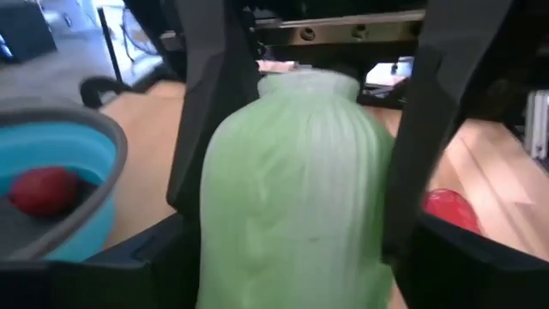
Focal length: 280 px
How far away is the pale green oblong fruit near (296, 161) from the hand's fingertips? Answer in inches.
1.9
